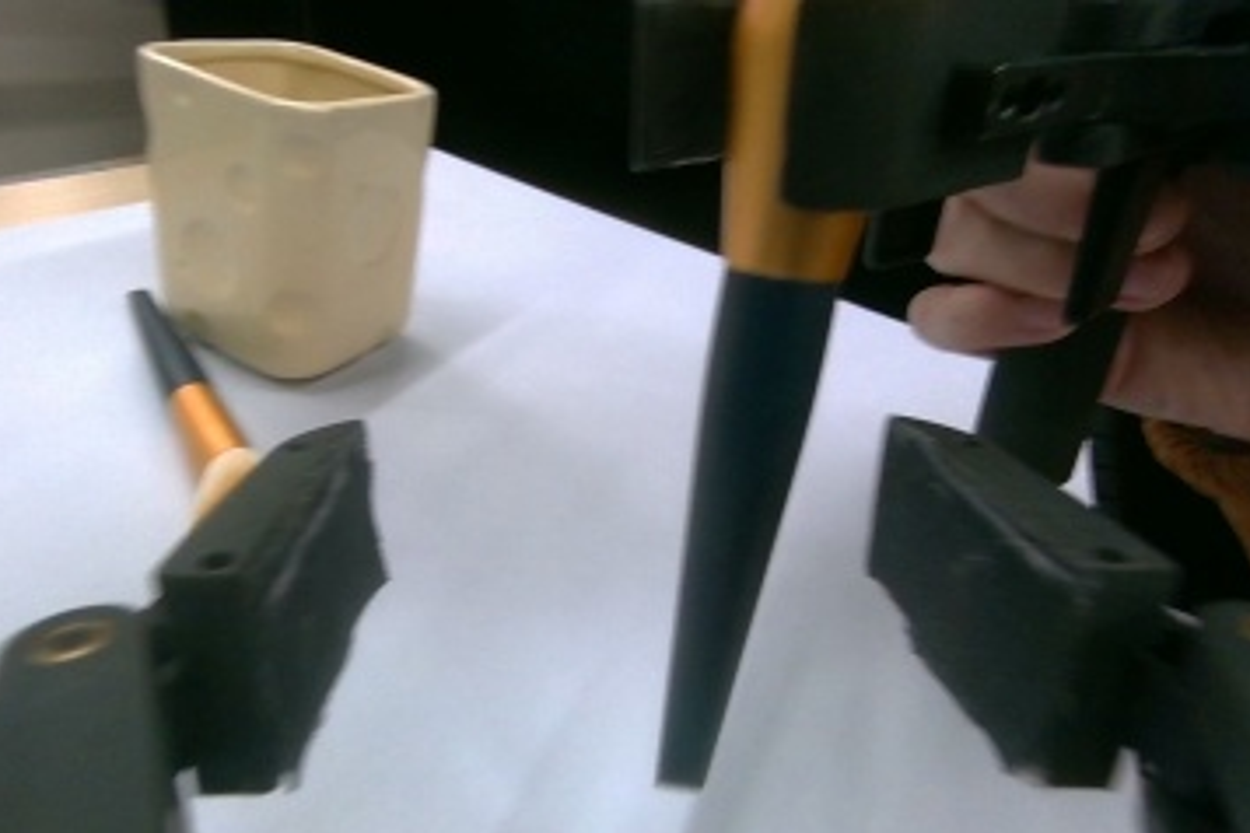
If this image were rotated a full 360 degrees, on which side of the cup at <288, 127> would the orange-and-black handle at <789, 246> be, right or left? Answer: right
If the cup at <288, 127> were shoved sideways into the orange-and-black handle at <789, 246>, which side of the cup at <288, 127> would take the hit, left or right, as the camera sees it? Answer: right
